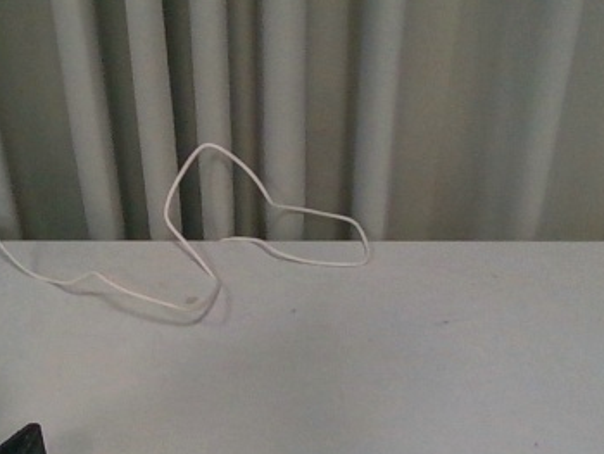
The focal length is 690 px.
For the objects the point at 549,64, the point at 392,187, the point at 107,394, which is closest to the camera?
the point at 107,394

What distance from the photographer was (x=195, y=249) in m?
0.58

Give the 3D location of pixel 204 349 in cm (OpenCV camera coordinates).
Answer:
(-6.6, 8.2, 45.4)

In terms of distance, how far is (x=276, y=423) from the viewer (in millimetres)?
391

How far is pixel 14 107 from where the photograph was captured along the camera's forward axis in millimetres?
596

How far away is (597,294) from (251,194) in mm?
287

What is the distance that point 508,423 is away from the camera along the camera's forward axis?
1.297 feet

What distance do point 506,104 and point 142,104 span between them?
30.4cm

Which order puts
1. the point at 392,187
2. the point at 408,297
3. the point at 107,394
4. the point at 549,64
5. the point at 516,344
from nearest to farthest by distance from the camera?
1. the point at 107,394
2. the point at 516,344
3. the point at 408,297
4. the point at 549,64
5. the point at 392,187

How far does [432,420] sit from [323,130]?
28.9 cm

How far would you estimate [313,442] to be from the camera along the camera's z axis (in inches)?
14.90

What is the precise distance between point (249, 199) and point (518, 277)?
0.756 feet

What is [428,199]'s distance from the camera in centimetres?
64.2

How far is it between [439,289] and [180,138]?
249 mm

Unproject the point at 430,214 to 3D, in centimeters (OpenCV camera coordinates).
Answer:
(11.9, -1.0, 65.1)

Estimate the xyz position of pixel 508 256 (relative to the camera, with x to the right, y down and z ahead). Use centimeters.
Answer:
(16.9, 2.5, 57.7)

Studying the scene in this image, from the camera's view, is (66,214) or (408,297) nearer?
(408,297)

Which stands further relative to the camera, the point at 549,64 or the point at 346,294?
the point at 549,64

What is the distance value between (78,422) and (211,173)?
25.3 centimetres

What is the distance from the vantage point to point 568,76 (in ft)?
1.85

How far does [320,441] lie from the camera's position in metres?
0.38

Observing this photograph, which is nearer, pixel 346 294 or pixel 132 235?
pixel 346 294

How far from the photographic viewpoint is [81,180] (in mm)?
607
